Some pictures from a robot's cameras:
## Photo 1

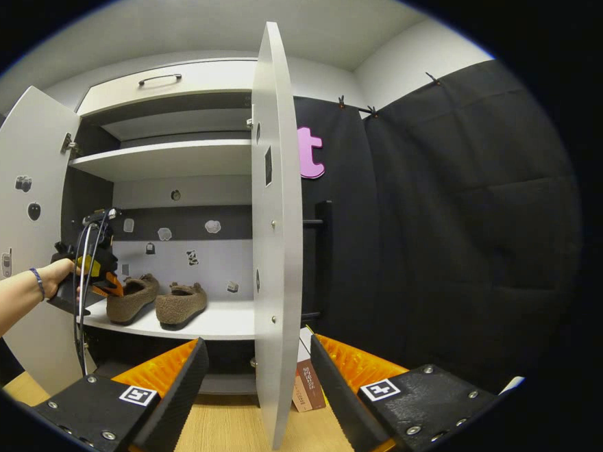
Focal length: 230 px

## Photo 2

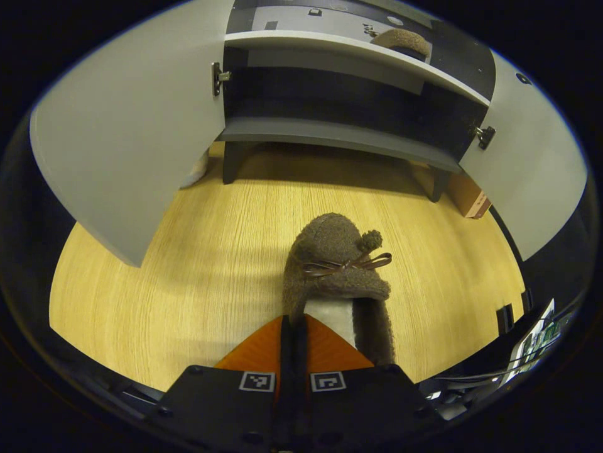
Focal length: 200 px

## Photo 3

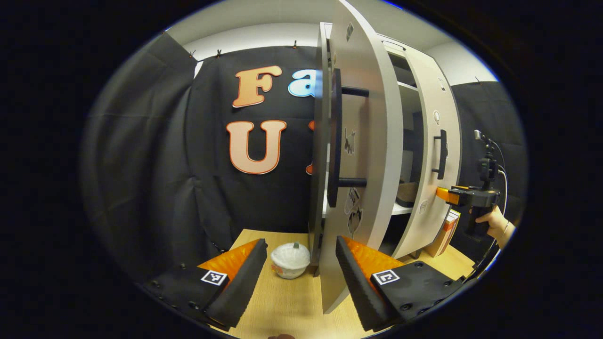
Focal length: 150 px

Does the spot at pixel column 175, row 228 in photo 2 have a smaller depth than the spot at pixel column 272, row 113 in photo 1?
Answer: No.
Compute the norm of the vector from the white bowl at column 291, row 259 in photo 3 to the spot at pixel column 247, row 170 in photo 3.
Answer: About 0.577 metres.
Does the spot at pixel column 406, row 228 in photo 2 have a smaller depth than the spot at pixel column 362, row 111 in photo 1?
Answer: Yes.
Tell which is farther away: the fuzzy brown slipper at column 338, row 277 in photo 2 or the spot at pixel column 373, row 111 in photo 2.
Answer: The spot at pixel column 373, row 111 in photo 2.
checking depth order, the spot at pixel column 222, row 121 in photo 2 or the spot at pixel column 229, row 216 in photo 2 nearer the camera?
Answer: The spot at pixel column 222, row 121 in photo 2.
